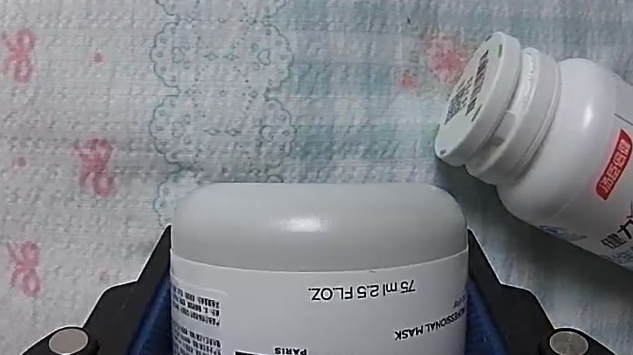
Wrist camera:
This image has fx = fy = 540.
Q: Which way should the white pill bottle at 580,154 slide to reach the nearer side edge of the photo, left or right? Format: JSON
A: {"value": "right"}
Q: In a Ken Burns effect going from the white pill bottle at 580,154 to the grey lid, does the view drift right or left? Format: JSON
A: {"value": "left"}
